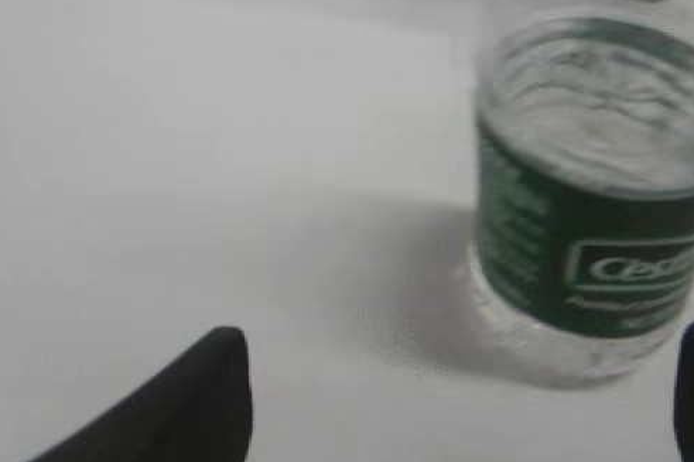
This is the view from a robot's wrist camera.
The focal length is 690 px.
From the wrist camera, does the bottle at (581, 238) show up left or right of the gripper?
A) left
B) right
B)
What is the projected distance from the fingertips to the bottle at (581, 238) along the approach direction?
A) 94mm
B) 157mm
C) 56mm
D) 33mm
D)
